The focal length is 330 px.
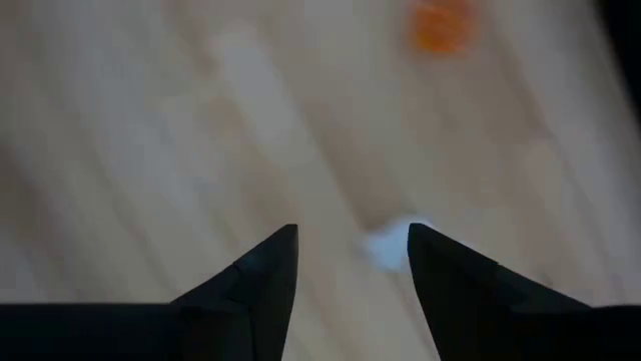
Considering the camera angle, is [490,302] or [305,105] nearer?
[490,302]

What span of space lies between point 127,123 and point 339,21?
103 millimetres

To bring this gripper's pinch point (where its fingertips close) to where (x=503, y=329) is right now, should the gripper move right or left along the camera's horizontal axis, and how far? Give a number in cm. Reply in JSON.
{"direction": "right", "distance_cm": 2.2}

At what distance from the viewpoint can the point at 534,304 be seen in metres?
0.057

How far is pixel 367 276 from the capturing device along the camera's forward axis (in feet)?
0.507

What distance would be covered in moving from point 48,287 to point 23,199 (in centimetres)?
4.2

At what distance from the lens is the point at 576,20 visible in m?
0.144

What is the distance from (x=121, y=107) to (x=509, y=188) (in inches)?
7.07

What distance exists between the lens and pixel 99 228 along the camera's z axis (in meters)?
0.146

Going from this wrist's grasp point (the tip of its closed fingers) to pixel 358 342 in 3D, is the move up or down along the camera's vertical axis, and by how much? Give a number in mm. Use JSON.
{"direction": "down", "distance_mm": 60}

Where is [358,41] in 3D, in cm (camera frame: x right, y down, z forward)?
(1.5, -6.1, 14.2)

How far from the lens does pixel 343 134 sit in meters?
0.146

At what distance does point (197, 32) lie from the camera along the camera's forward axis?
0.453 feet

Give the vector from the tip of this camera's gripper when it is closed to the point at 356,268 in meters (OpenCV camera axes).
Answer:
(0.005, 0.023, 0.045)

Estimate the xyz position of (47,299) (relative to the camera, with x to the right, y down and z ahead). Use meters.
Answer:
(-0.128, 0.055, 0.149)

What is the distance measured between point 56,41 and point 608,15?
0.238m

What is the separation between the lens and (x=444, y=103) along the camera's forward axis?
146mm

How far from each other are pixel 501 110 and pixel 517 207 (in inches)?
1.82

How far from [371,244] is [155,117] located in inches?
4.42

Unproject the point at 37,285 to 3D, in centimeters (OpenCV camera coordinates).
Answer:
(-13.2, 4.8, 14.8)

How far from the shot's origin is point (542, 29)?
144 mm

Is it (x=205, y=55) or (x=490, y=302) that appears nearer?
(x=490, y=302)

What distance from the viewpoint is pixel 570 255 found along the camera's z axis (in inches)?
6.21

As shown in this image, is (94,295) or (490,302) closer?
(490,302)

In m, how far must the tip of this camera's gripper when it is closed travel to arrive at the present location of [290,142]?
0.057
